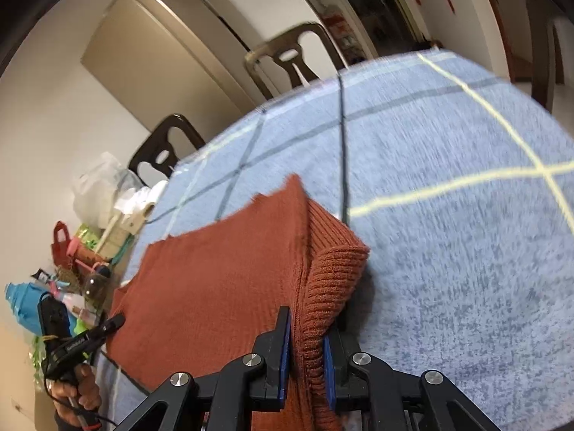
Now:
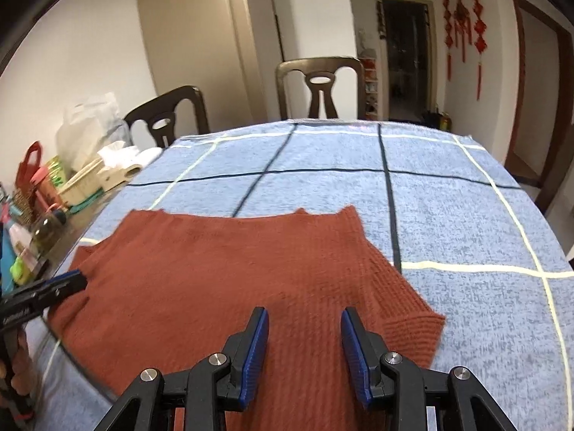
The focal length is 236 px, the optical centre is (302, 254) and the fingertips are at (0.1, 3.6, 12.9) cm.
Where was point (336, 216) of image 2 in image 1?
[282, 189]
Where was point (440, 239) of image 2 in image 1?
[395, 169]
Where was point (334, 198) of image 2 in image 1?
[293, 169]
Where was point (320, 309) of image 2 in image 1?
[269, 278]
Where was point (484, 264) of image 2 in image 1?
[452, 180]
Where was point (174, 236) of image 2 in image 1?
[177, 255]
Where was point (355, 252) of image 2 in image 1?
[295, 216]
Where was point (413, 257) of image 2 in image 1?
[362, 200]
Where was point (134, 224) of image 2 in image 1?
[151, 256]
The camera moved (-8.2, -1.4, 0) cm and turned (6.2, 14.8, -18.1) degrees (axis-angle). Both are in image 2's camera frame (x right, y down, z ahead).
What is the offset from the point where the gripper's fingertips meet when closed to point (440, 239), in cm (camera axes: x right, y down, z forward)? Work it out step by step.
In image 1: (395, 169)
Lens distortion: too large to triangulate
Estimated depth ≈ 18.6 cm
Right of the camera ≈ 12.4 cm
Down from the camera ≈ -1.4 cm
Offset = (right, down, depth) - fingertips = (12.4, -1.4, 18.6) - (0.1, 3.6, 12.9) = (12.3, -5.0, 5.7) cm
Between the fingers? no
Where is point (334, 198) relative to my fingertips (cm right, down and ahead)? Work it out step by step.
In image 1: (293, 169)
Lens distortion: small
Without the rotation = (293, 169) rotated by (-6.2, -14.8, 18.1) degrees = (256, 186)
Parallax in x = 256 - 334 = -78 px
Pixels from centre = 256 - 302 = -46 px
Depth = (focal length × move right - pixels from centre × move ahead) / parallax = (236 × (-8.2) - (-46) × 0) / (-78) = (-1935.2 - 0) / (-78) = -1935.2 / (-78) = 24.8 cm
Right of the camera ≈ 3.4 cm
Down from the camera ≈ -6.1 cm
Offset = (right, down, depth) - fingertips = (3.4, -6.1, 24.8) - (0.1, 3.6, 12.9) = (3.3, -9.7, 11.9) cm
Between the fingers? no
